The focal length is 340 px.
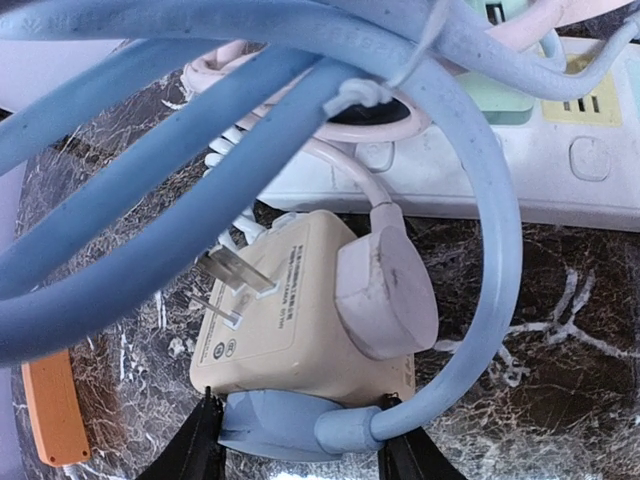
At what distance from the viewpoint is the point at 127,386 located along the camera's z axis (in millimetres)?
224

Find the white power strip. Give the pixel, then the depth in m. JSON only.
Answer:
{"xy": [552, 180], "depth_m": 0.098}

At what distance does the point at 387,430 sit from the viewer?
2.78 inches

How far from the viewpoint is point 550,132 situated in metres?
0.10

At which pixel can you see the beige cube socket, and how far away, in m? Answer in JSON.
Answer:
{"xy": [290, 310], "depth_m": 0.084}

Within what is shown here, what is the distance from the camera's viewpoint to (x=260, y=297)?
0.09 meters

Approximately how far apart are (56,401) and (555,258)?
39.5 cm

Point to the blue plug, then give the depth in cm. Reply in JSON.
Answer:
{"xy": [280, 425], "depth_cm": 7.4}

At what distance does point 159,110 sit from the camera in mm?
265

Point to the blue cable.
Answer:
[501, 232]

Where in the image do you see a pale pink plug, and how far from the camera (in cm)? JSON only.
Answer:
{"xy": [385, 290], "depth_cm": 7.8}

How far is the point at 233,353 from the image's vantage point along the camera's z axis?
8.9cm

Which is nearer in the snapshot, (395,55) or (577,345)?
(395,55)

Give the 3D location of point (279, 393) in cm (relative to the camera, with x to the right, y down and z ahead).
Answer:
(-0.8, 3.8, 7.9)

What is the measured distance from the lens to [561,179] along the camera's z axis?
0.10m

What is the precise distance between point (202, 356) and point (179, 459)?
0.132 ft

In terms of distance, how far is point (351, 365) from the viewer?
7.9 cm

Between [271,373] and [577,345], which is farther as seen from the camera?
[577,345]

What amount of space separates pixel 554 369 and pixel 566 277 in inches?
1.50

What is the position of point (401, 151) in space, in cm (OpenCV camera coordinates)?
(3.4, -3.3, 12.2)

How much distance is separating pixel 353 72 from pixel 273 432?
0.261 feet
